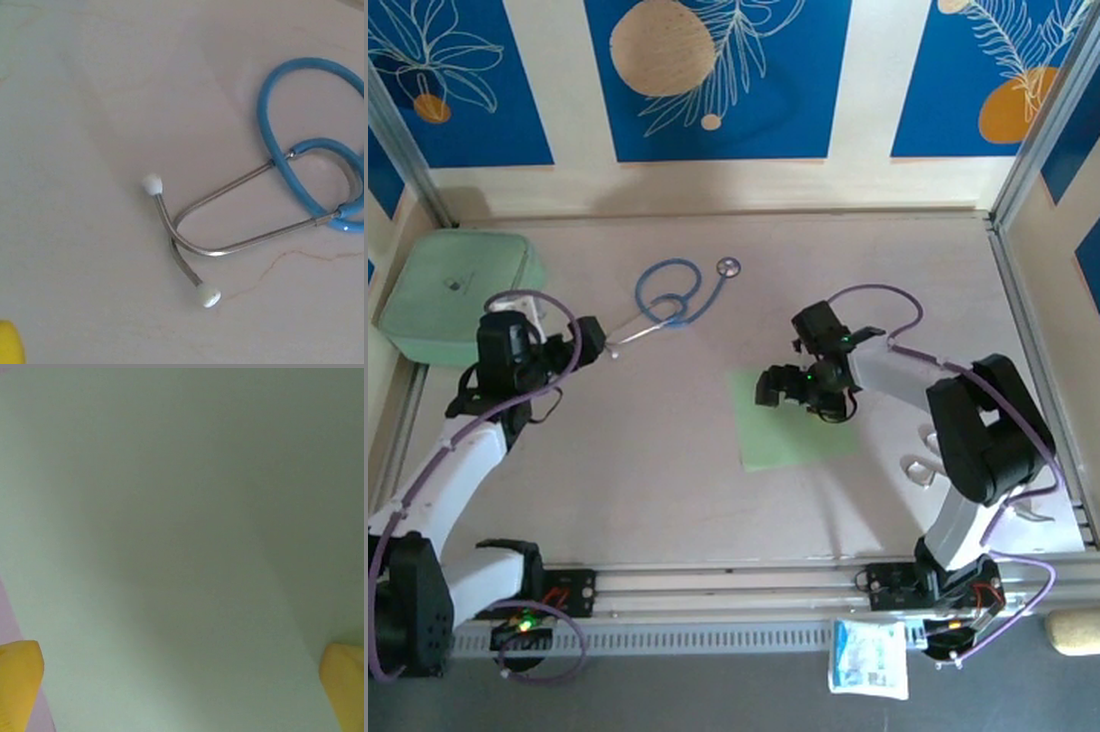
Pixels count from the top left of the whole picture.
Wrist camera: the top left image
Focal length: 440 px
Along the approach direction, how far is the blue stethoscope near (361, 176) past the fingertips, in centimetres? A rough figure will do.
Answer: 24 centimetres
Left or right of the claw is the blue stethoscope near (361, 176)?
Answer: Right
